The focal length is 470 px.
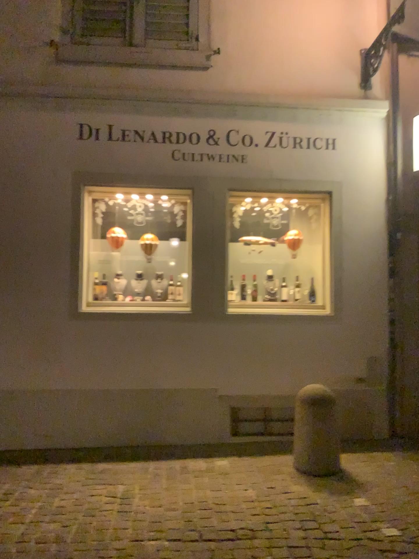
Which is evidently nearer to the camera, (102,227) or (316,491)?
(316,491)

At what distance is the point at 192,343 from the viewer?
460 cm

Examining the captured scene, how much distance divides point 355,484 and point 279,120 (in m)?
3.42

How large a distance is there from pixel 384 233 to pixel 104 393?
318cm

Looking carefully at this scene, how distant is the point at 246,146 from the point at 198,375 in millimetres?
2333

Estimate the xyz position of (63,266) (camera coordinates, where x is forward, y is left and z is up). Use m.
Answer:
(4.55, 1.41, 0.07)

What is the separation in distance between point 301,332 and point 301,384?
515 mm

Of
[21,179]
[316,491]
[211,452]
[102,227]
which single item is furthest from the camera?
[102,227]

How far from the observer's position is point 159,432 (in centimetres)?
453

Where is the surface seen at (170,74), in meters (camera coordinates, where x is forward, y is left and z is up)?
(4.65, 0.38, 1.97)

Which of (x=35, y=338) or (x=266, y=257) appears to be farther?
(x=266, y=257)

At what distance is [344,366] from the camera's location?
468 cm

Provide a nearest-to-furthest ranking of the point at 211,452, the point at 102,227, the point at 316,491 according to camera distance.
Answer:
1. the point at 316,491
2. the point at 211,452
3. the point at 102,227

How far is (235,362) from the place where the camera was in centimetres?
462

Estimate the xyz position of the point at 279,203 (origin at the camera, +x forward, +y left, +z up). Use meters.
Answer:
(4.78, -0.72, 0.72)

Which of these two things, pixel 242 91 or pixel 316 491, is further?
pixel 242 91

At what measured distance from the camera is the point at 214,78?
4703 millimetres

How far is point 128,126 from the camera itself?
15.3ft

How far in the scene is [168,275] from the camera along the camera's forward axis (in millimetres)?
4867

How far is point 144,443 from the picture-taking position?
14.6 ft

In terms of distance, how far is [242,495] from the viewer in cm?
339

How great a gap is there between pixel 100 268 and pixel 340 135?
283 cm

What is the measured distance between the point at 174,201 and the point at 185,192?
0.55ft
